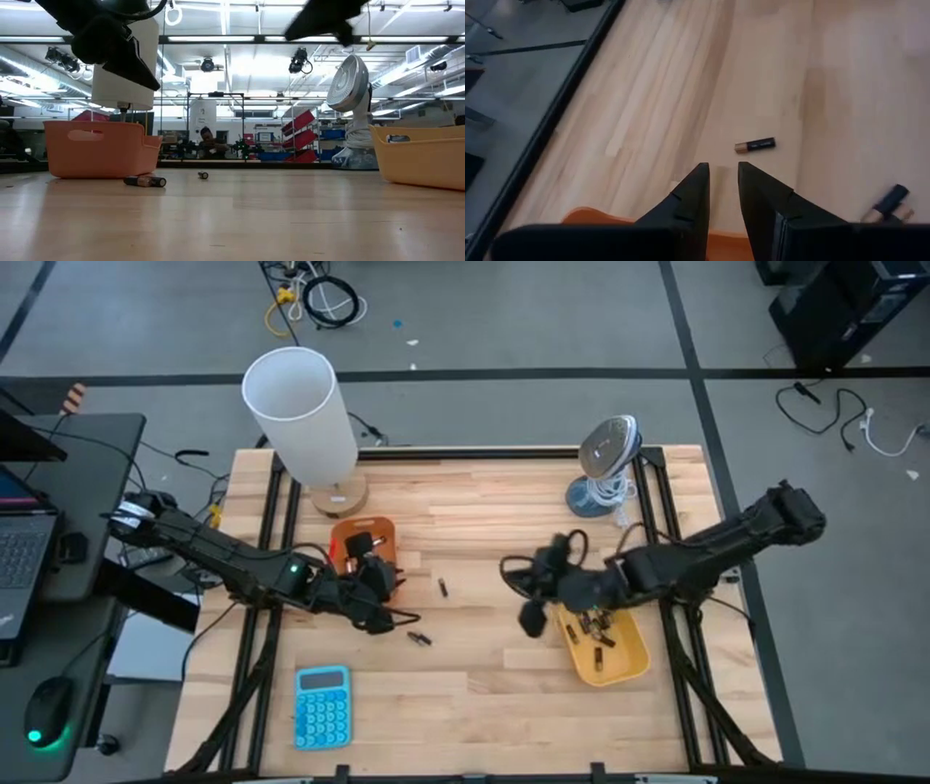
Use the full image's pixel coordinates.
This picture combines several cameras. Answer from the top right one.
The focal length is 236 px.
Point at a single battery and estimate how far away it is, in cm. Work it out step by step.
Location: (756, 145)
Edge pixels: (735, 150), (774, 141)
Apparent span = sqrt((774 - 735)**2 + (150 - 141)**2) = 40 px
Actual span ~ 4.3 cm
Distance from the camera = focal length * actual span / apparent span = 236 * 4.3 / 40 = 25.4 cm
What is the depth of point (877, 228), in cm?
3.4
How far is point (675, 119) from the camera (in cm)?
31.7
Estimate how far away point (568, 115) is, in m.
0.406
